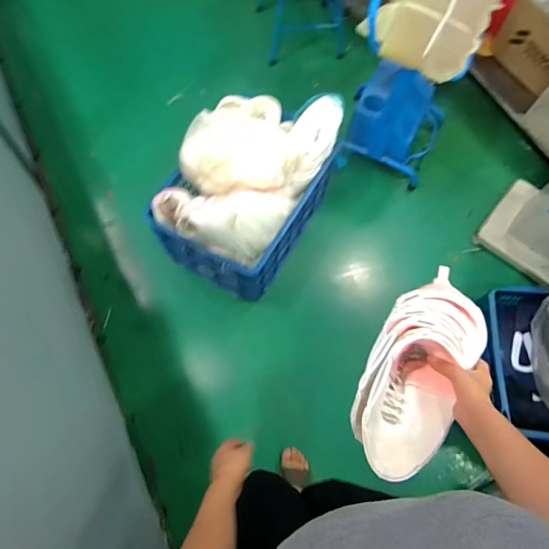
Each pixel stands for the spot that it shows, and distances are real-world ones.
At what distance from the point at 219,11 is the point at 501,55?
1437 mm

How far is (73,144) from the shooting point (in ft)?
5.628

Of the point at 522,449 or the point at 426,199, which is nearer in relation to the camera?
the point at 522,449

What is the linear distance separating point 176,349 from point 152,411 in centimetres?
20.7

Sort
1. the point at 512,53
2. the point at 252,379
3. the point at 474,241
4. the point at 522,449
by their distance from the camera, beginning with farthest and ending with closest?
the point at 512,53 > the point at 474,241 > the point at 252,379 > the point at 522,449

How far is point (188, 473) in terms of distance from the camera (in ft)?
4.129

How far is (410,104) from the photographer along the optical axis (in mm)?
1455

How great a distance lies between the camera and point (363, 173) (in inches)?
62.03

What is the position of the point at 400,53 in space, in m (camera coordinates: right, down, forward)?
(0.358, -0.625, 1.149)

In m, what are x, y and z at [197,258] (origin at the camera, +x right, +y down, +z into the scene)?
(-0.252, -0.052, 1.323)

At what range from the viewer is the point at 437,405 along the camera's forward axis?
2.039 feet

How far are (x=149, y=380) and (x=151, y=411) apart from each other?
3.93 inches

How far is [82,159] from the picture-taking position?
67.57 inches

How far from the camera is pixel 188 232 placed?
3.863 ft

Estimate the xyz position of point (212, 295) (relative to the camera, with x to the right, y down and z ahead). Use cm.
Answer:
(-21.4, 7.3, 141.3)

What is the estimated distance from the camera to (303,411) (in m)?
1.317

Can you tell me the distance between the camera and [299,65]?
185.9 centimetres

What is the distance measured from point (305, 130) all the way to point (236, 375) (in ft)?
2.718

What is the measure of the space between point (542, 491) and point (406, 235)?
4.158 ft

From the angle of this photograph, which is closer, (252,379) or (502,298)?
(502,298)

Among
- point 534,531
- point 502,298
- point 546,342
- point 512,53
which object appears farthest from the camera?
point 512,53

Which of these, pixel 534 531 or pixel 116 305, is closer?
pixel 534 531

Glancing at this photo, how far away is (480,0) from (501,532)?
4.687 feet
